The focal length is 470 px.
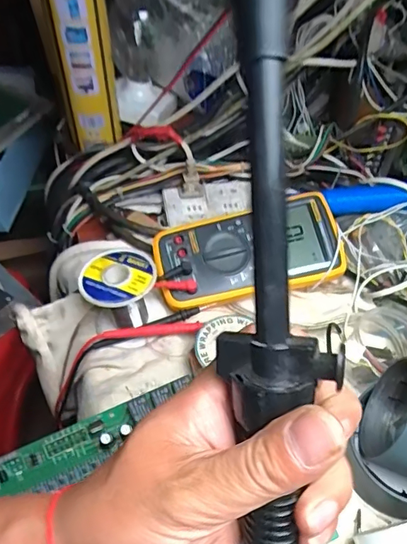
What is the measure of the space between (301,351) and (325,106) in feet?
2.025

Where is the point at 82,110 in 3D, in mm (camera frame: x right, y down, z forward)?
(-140, -183, 614)

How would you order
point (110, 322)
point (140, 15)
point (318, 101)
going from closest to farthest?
point (110, 322) < point (140, 15) < point (318, 101)

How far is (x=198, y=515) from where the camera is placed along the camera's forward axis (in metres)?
0.153

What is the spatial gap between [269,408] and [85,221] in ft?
1.464

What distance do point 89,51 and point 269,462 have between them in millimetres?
529

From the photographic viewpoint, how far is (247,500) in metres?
0.152

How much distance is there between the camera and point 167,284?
44.4 centimetres

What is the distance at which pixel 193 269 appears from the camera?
0.453m

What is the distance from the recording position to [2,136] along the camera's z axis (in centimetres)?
78.5

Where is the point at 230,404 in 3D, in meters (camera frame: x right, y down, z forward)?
(0.011, 0.052, 0.179)

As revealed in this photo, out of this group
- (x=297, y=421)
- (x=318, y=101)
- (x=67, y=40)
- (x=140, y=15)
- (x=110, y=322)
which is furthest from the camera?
(x=318, y=101)

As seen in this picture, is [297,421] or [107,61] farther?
[107,61]

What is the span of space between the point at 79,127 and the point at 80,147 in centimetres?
3.1

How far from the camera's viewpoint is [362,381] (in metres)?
0.412

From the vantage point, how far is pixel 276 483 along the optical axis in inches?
5.82

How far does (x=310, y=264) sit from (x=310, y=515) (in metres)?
0.315

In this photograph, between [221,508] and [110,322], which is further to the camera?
[110,322]

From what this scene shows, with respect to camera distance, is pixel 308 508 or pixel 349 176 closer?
pixel 308 508

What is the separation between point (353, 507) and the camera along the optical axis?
335mm

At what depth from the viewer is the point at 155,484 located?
16.2cm

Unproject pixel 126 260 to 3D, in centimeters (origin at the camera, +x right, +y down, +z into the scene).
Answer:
(-6.5, -0.7, 42.3)

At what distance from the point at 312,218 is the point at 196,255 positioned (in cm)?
12.0
